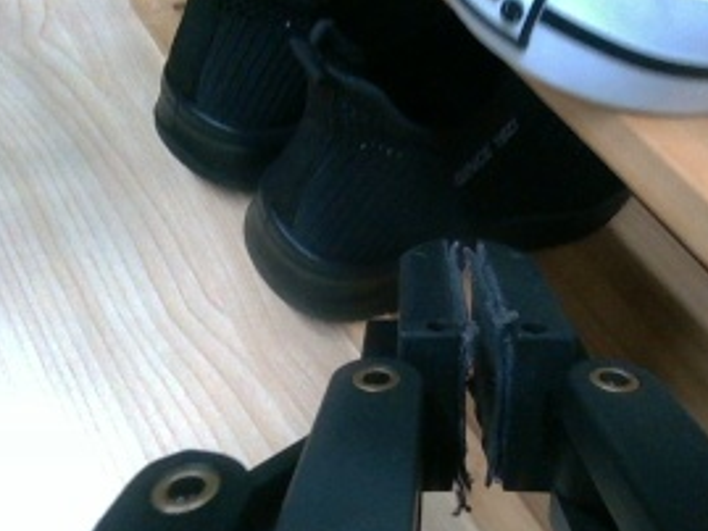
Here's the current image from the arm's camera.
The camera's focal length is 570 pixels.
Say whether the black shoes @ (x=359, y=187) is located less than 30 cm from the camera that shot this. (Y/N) Y.
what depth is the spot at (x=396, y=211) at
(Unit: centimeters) Close to 22.7 cm.
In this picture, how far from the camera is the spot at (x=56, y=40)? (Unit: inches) Around 14.1 in.
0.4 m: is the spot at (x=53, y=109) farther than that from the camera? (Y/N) N.
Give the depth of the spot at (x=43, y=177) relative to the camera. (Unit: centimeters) Estimated at 30.7 cm.
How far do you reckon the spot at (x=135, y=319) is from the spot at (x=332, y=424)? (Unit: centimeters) 22.9 cm
